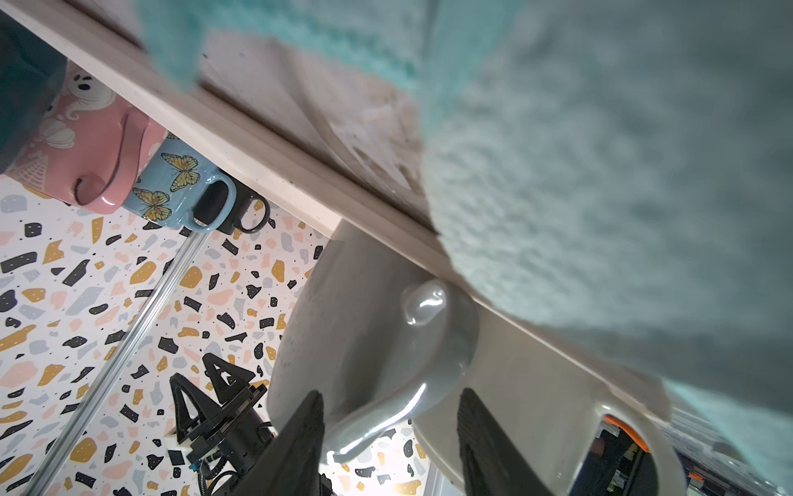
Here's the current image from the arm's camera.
Swinging the camera left or right: which one points it more away from the butterfly mug near (169, 188)? -> right
Would the test x < width / 2 evaluate to true for the pink mug near (81, 160)? -> yes
